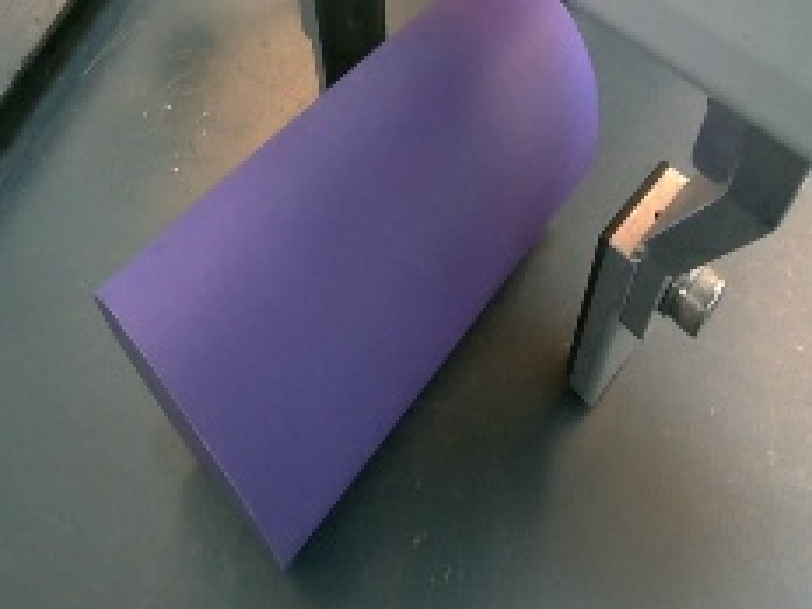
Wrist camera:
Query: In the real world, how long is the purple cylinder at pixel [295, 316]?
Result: Approx. 4.7in
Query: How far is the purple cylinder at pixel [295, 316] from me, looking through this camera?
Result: Approx. 4.1in
